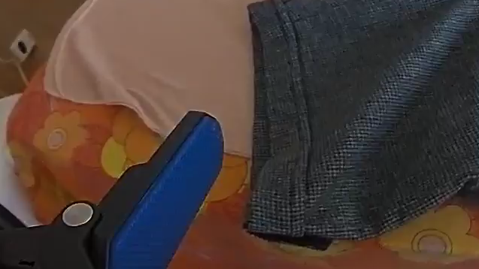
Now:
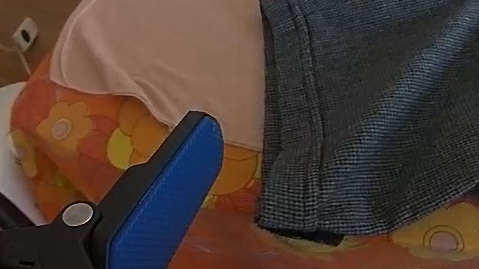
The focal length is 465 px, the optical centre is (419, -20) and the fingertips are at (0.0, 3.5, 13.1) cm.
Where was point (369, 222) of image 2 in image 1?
[357, 227]
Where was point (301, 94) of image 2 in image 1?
[290, 100]
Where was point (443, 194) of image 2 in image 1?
[429, 197]
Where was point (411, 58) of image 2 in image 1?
[398, 63]
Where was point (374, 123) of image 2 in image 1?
[362, 128]
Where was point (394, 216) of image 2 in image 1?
[382, 220]
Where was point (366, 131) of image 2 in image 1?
[353, 136]
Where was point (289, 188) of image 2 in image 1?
[276, 194]
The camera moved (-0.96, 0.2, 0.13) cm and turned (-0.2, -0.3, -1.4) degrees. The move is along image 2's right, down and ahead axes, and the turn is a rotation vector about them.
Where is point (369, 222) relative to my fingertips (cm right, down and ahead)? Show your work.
In image 1: (357, 227)
Lens distortion: too large to triangulate
Depth ≈ 25.8 cm
Right of the camera ≈ -3.0 cm
Down from the camera ≈ 15.0 cm
From the fingertips = (right, down, depth) - fingertips = (-3.0, 15.0, 25.8) - (0.0, 3.5, 13.1) = (-3.0, 11.5, 12.7) cm
Would the fingertips close on that exact spot? no
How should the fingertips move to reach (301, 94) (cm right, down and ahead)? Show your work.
In image 1: (290, 100)
Lens distortion: too large to triangulate
Depth ≈ 33.9 cm
Right of the camera ≈ -8.9 cm
Down from the camera ≈ 8.7 cm
From the fingertips = (right, down, depth) - fingertips = (-8.9, 8.7, 33.9) - (0.0, 3.5, 13.1) = (-8.9, 5.2, 20.8) cm
Would the fingertips close on that exact spot? no
